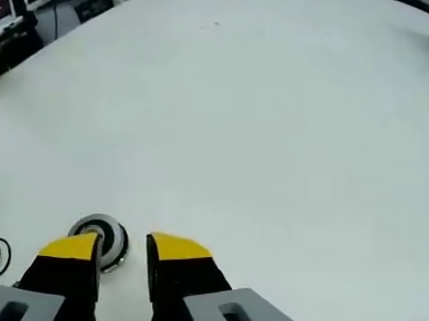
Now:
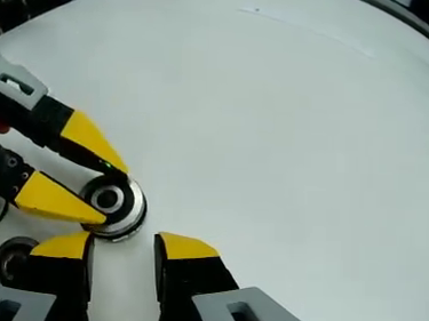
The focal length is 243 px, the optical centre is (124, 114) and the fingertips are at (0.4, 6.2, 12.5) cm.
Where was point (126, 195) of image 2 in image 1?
[109, 228]
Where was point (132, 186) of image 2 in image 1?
[110, 223]
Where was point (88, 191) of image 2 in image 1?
[77, 230]
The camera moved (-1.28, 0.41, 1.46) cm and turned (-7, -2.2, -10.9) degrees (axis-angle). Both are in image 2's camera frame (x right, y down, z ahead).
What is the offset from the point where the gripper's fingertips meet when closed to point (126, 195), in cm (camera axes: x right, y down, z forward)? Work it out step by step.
In image 1: (109, 228)
Lens distortion: too large to triangulate
Depth by eye ≈ 13.5 cm
Right of the camera ≈ 0.1 cm
Down from the camera ≈ 4.7 cm
From the fingertips = (right, down, depth) - fingertips = (0.1, 4.7, 13.5) - (0.4, 6.2, 12.5) = (-0.3, -1.5, 1.0) cm
Would closing now pinch that exact spot? maybe
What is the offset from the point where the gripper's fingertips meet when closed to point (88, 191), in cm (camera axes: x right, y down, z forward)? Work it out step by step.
In image 1: (77, 230)
Lens distortion: too large to triangulate
Depth by eye ≈ 14.1 cm
Right of the camera ≈ -2.2 cm
Down from the camera ≈ 4.7 cm
From the fingertips = (right, down, depth) - fingertips = (-2.2, 4.7, 14.1) - (0.4, 6.2, 12.5) = (-2.6, -1.5, 1.6) cm
Would closing now pinch that exact spot? no
